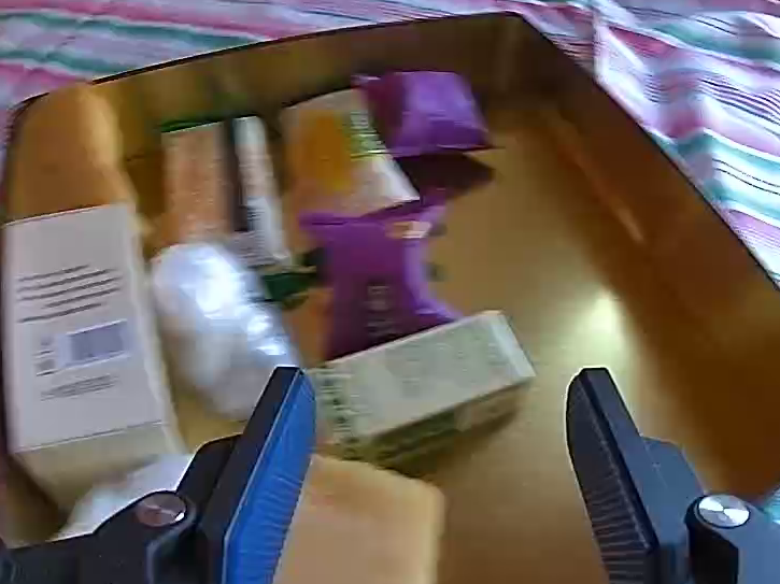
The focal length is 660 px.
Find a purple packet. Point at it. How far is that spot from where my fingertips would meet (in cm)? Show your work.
Where the fingertips would meet: at (438, 379), depth ≈ 13.1 cm
Purple packet: at (427, 113), depth ≈ 30.4 cm
Forward = object depth - fingertip depth = 30.4 - 13.1 = 17.3 cm
Right of the fingertips ≈ -0.5 cm
Down from the fingertips ≈ -7.8 cm
Straight-line distance = sqrt(forward^2 + right^2 + down^2) = sqrt(17.3^2 + (-0.5)^2 + (-7.8)^2) = 19.0 cm
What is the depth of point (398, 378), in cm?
21.1
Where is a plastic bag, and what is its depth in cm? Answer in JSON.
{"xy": [224, 337], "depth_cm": 22.0}
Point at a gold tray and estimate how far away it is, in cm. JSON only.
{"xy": [589, 239], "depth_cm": 31.0}
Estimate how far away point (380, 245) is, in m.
0.243
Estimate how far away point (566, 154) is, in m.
0.345
